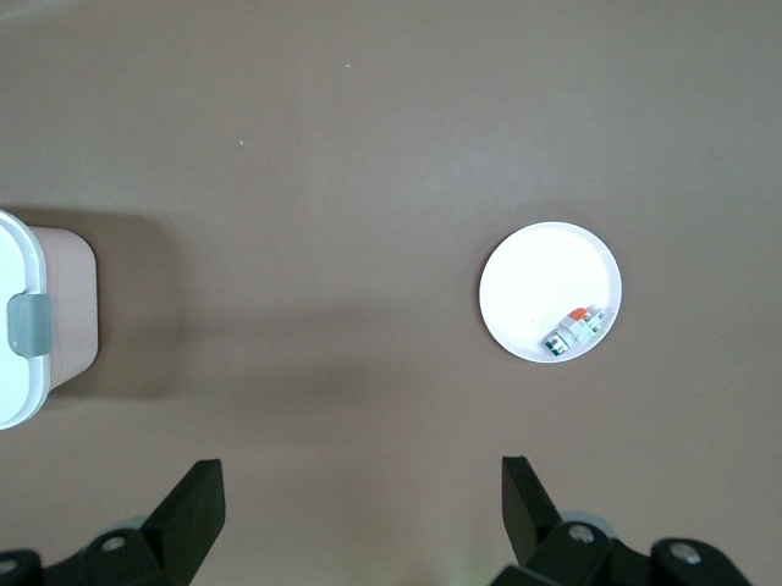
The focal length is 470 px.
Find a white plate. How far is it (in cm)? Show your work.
Pixel: (537, 275)
Endpoints: (479, 293), (621, 293)
Size in the image = 621 − 479 = 142 px
Actual size ≈ 18.7 cm
Depth = focal length × actual size ÷ size in the image = 470 × 18.7 ÷ 142 = 61.9 cm
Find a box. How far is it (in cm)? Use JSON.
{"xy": [18, 322], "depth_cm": 47.4}
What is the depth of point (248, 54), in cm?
59.4
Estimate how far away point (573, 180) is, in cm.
61.4
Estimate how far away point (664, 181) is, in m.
0.61
